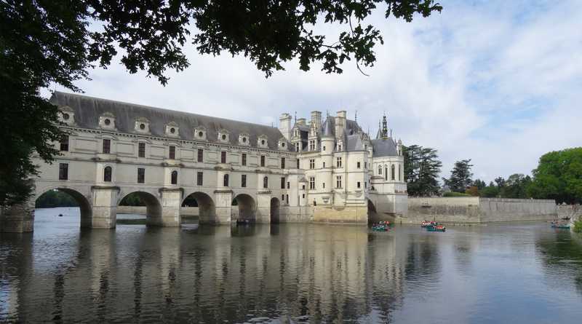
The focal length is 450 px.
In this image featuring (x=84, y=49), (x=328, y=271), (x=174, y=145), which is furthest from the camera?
(x=174, y=145)

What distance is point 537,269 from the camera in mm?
21438

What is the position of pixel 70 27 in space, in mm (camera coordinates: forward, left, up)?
(9703, 4779, 2923)

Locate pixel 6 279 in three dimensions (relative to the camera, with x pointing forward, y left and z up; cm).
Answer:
(1636, 1040, -432)

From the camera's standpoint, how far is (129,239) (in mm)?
32500

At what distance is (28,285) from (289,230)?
30.2m

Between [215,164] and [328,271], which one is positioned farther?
[215,164]

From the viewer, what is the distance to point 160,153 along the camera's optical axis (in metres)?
45.0

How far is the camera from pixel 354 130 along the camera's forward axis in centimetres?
6212

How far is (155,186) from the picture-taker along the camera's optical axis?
145 ft

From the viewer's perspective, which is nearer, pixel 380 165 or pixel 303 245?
pixel 303 245

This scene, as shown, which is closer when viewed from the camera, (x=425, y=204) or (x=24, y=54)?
(x=24, y=54)

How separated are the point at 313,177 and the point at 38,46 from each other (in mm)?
46649

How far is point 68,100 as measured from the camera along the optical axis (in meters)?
40.5

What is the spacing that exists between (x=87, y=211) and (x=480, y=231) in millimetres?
37872

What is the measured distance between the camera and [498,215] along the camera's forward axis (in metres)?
64.2

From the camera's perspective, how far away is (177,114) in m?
49.3

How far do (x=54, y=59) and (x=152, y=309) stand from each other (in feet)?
24.3

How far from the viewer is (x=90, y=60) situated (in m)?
9.05

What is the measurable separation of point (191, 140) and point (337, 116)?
19315 mm

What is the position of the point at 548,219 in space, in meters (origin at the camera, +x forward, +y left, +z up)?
(73.94, -42.56, -9.51)

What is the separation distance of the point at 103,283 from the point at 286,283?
6.68m

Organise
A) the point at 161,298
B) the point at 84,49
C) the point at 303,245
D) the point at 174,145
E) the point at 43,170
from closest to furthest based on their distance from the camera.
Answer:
the point at 84,49, the point at 161,298, the point at 303,245, the point at 43,170, the point at 174,145
